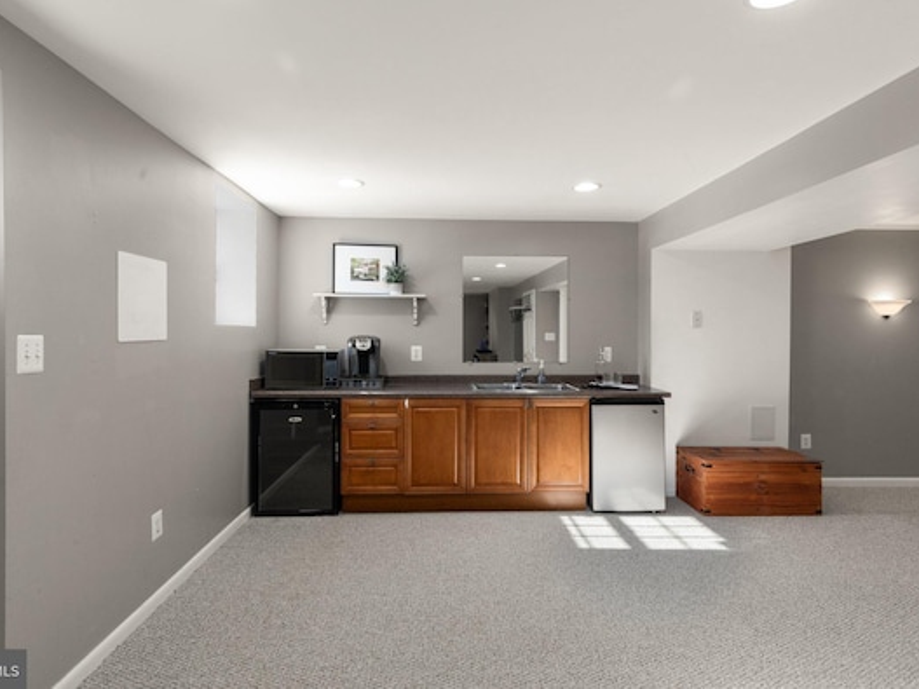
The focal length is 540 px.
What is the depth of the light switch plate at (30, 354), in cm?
172.6
